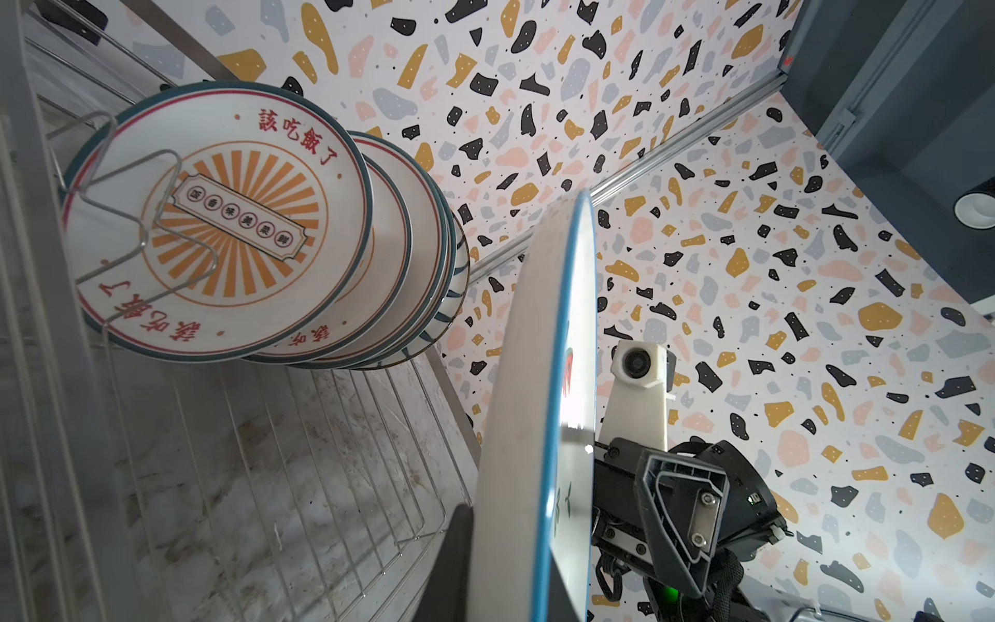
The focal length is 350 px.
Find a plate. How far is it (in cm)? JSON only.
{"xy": [271, 195], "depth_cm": 23.6}
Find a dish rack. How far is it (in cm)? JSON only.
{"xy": [240, 491], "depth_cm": 24.6}
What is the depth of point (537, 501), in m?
0.054
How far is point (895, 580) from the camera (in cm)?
57.0
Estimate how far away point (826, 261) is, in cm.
72.4
